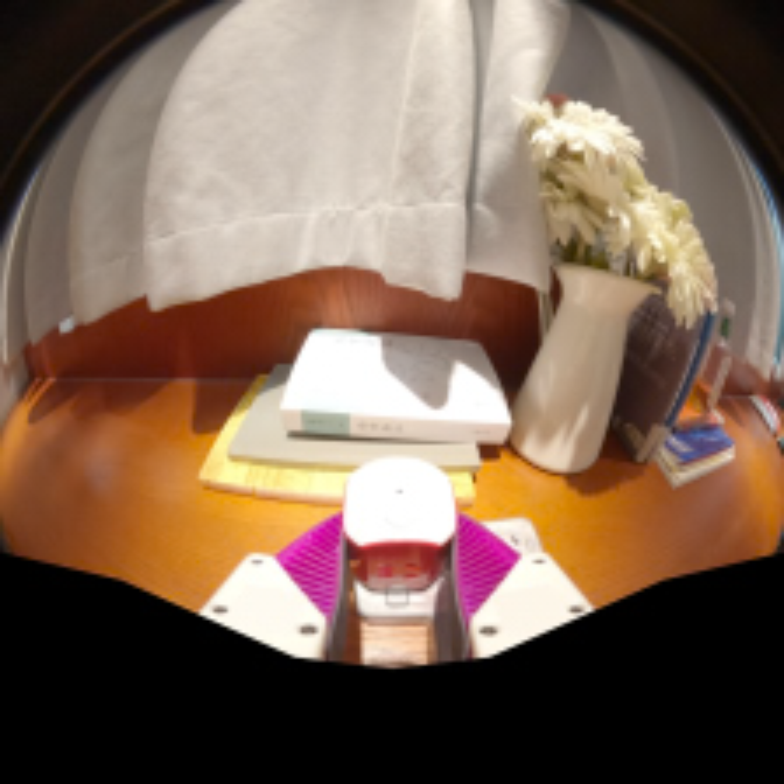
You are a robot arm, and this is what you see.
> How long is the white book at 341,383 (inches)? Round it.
around 9 inches
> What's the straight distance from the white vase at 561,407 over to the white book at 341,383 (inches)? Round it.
around 9 inches
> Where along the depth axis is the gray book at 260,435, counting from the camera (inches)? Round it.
around 12 inches
